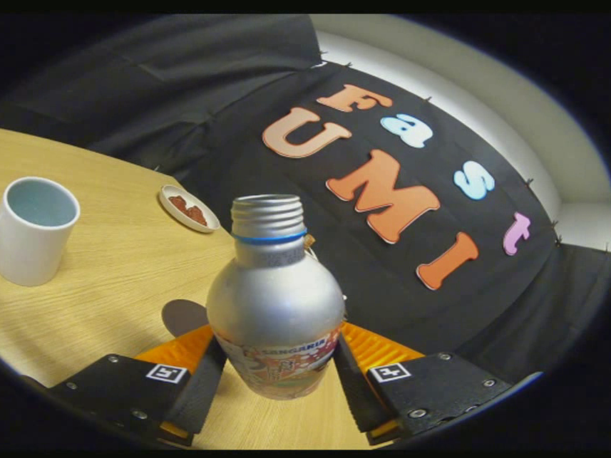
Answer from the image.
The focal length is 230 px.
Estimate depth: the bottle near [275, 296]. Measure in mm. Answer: ~87 millimeters
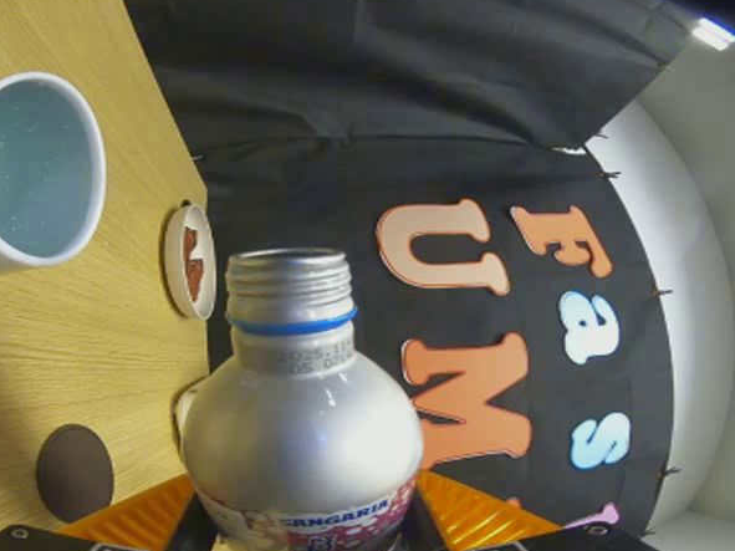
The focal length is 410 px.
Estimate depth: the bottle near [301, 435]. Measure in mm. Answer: ~82 millimeters
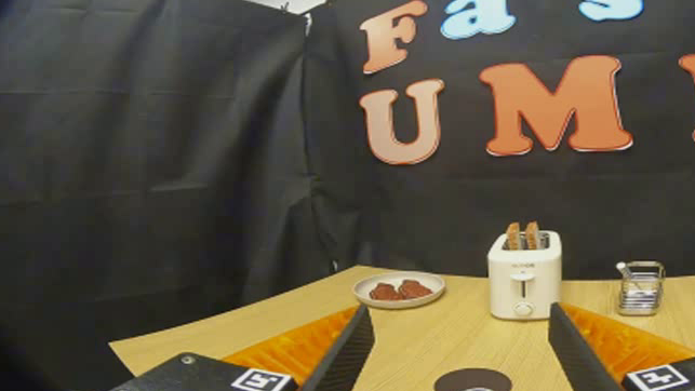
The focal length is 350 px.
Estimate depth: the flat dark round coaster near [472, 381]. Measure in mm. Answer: ~390 millimeters
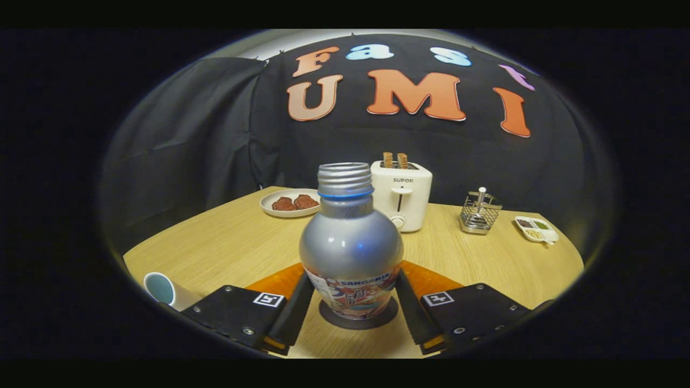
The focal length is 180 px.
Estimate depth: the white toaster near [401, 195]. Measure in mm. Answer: ~339 millimeters
